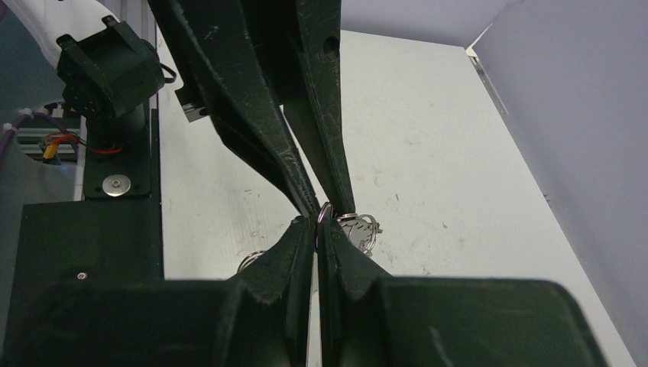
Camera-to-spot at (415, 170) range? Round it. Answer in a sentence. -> The spot at (415, 170) has a depth from the camera of 58 cm.
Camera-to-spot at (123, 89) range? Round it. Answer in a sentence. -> The spot at (123, 89) has a depth from the camera of 32 cm.
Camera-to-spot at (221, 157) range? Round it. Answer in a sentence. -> The spot at (221, 157) has a depth from the camera of 46 cm.
